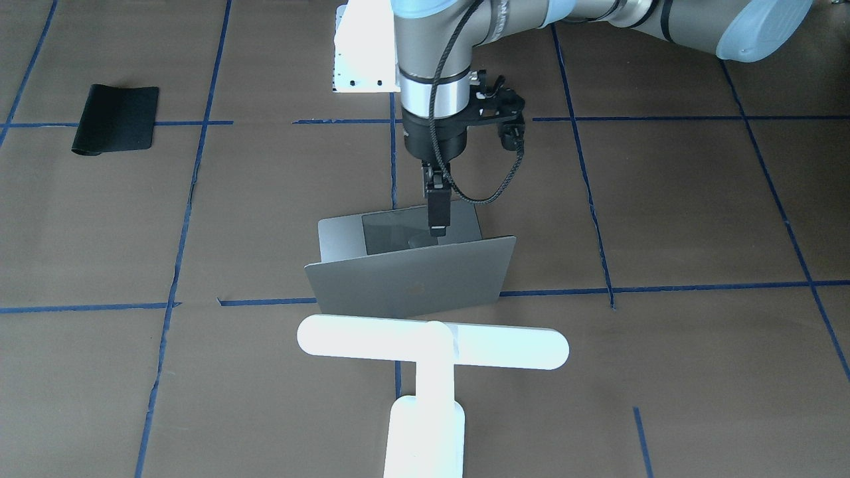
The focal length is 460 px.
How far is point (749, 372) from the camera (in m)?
0.81
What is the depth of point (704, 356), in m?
0.81
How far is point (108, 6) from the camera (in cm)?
109.4
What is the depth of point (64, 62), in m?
1.02
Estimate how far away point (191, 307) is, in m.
0.81
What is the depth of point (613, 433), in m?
0.75
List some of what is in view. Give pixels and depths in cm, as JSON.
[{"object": "grey laptop", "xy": [425, 260], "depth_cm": 66.4}, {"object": "white desk lamp", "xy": [425, 433], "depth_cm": 42.2}]
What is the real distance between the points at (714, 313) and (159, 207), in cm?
107.0
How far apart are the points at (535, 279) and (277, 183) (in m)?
0.54
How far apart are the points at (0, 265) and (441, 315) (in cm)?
79.6
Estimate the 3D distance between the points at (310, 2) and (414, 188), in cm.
58.6
